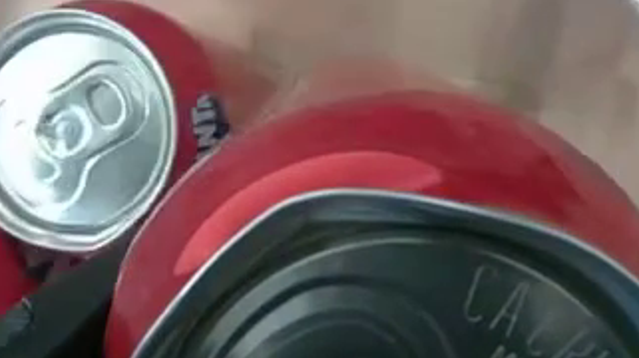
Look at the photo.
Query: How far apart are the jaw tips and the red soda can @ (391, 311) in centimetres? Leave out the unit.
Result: 4.4
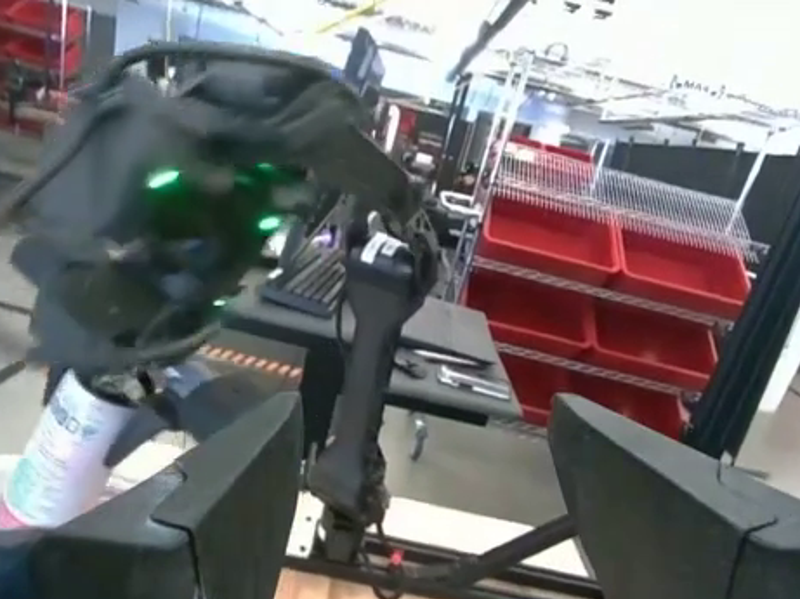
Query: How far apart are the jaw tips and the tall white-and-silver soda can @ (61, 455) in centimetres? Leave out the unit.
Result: 32.7
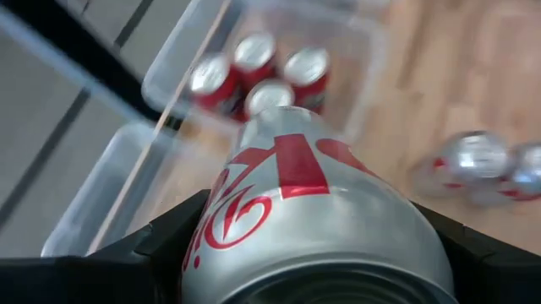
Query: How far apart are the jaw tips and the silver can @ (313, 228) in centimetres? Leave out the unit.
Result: 4.8
